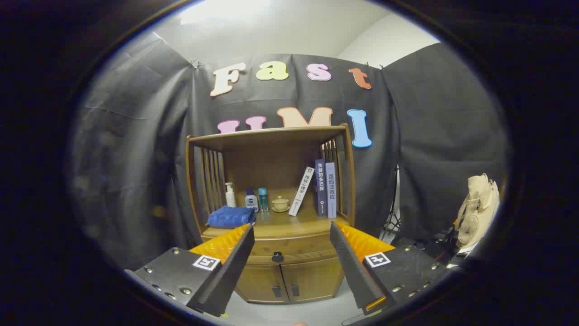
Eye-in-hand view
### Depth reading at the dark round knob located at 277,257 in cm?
40.1

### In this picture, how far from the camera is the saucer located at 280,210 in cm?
67.4

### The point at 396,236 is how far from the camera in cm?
97.9

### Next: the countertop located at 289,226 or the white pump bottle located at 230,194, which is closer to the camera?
countertop

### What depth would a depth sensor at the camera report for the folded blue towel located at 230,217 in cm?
48.1

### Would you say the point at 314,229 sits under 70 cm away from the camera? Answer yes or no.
yes

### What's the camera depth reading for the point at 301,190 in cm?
61.6

